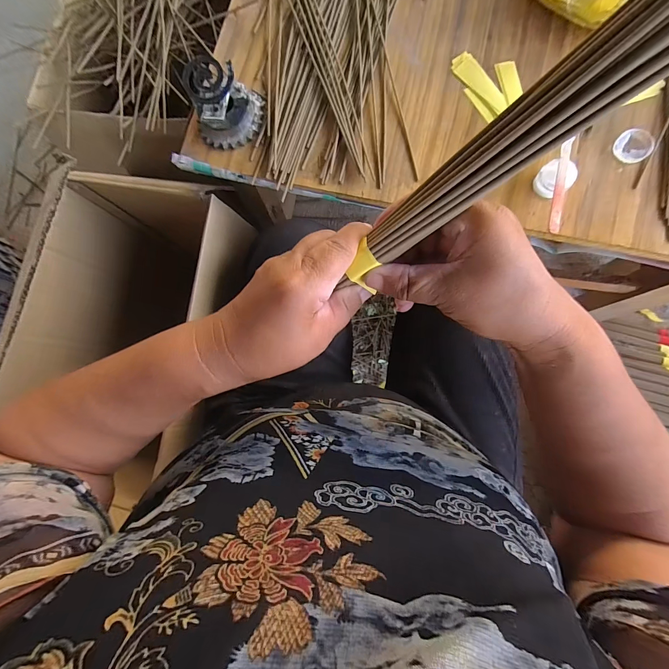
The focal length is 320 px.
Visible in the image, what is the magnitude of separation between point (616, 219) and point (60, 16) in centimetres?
90.1

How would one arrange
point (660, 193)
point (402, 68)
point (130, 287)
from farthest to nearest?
point (130, 287) > point (402, 68) > point (660, 193)

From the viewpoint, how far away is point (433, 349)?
0.389m

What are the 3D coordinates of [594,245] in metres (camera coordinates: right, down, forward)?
(0.299, -0.103, 0.371)

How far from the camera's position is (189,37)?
514mm

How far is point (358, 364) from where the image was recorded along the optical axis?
31.70 inches

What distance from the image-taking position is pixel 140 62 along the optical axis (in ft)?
1.588

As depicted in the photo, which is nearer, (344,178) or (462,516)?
(462,516)

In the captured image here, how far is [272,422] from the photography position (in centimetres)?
23.4

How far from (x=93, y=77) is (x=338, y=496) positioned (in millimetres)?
754

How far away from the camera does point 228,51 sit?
0.445 meters

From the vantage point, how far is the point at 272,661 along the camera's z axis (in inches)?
4.56

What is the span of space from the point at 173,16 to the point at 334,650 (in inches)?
29.10

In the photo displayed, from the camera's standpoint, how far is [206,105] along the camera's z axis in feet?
1.342

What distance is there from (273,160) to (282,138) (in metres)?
0.031

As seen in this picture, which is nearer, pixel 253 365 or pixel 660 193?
pixel 253 365

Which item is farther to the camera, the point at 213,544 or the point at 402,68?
the point at 402,68

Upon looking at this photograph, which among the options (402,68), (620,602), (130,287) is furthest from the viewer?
(130,287)

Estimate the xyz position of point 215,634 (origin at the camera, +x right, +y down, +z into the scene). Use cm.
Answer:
(-4.3, 11.0, 11.8)

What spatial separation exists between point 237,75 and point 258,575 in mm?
554

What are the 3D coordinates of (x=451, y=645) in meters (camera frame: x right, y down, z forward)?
(0.041, 0.111, 0.115)

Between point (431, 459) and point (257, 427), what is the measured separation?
0.403 ft

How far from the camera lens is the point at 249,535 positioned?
15.4 centimetres
